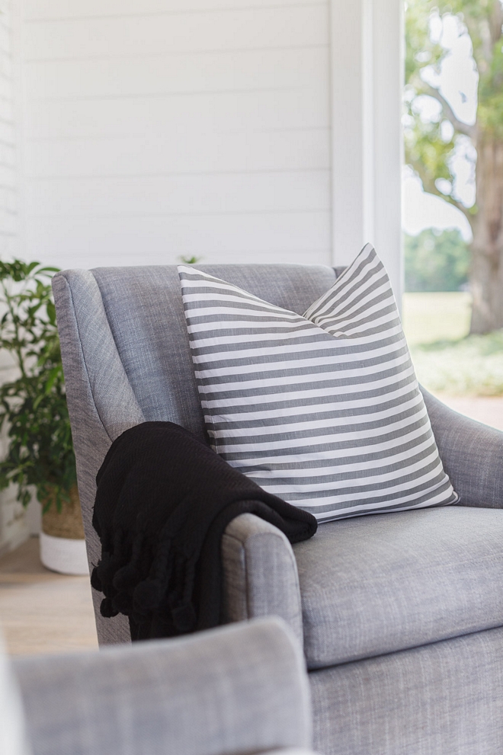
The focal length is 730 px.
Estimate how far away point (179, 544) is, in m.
0.962
